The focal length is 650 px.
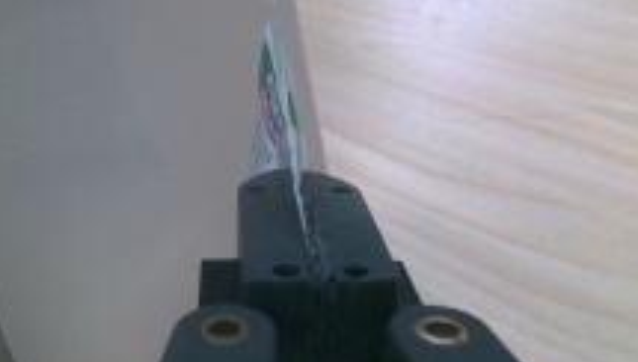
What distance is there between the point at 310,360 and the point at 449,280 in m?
0.136

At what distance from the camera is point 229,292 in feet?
0.289

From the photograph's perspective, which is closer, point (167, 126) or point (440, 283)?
point (167, 126)

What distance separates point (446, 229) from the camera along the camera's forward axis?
22.5 centimetres

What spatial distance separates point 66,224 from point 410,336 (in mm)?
98

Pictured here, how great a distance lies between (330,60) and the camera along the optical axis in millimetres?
297

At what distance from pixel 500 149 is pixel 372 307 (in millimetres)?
177

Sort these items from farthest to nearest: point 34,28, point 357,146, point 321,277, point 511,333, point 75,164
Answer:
point 357,146 → point 511,333 → point 75,164 → point 34,28 → point 321,277

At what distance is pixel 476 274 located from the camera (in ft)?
0.694

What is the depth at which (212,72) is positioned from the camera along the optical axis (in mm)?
161

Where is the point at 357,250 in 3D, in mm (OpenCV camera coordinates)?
(5, 9, 88)

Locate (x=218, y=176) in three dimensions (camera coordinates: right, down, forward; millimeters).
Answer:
(-29, -1, 180)

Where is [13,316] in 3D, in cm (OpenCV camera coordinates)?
(-7.0, 3.1, 14.0)

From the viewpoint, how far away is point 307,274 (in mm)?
83

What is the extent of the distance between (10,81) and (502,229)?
162mm

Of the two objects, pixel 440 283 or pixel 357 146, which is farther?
pixel 357 146

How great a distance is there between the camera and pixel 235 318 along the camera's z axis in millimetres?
72

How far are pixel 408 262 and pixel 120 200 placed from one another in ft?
0.340

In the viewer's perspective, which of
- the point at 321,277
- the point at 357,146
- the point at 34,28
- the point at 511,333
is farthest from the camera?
the point at 357,146

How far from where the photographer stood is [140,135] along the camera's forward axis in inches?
5.91

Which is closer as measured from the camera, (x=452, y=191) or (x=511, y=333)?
(x=511, y=333)

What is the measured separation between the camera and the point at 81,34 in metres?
0.127

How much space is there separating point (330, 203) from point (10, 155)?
0.222 ft
